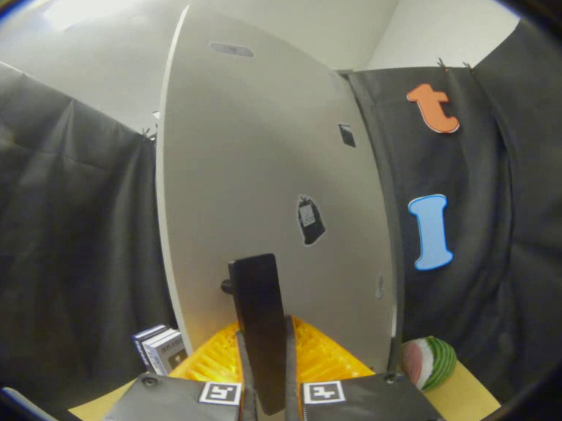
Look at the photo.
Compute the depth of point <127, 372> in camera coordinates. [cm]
55.6 centimeters
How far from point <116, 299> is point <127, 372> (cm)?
34.5 centimeters
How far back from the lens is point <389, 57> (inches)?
56.4 inches
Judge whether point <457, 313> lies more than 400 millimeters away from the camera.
yes
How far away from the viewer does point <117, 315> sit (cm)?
65.4 centimeters
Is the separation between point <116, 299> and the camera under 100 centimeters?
yes
